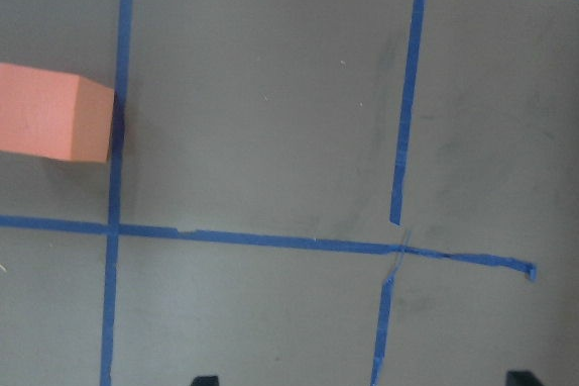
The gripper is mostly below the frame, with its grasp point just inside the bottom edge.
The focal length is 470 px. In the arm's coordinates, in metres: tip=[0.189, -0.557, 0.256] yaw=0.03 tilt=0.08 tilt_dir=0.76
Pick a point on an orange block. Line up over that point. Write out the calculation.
Orange block: pixel (54, 113)
Going straight down, the gripper lands at: (323, 268)
Gap right in the picture ≈ -0.190 m
Gap up in the picture ≈ 0.126 m
Picture right, in the arm's axes = (cos(yaw), sin(yaw)) = (cos(0.03), sin(0.03)) = (1.000, 0.030)
Picture up, in the arm's axes = (-sin(yaw), cos(yaw)) = (-0.030, 1.000)
Move = gap right × picture right + gap up × picture up = -0.190 × (1.000, 0.030) + 0.126 × (-0.030, 1.000) = (-0.194, 0.120) m
New position = tip + move = (0.189, -0.557) + (-0.194, 0.120) = (-0.005, -0.437) m
Distance to move = √((-0.194)² + 0.120²) = 0.228 m
Already lined up (within 0.02 m)? 0.228 ≥ 0.02, so no
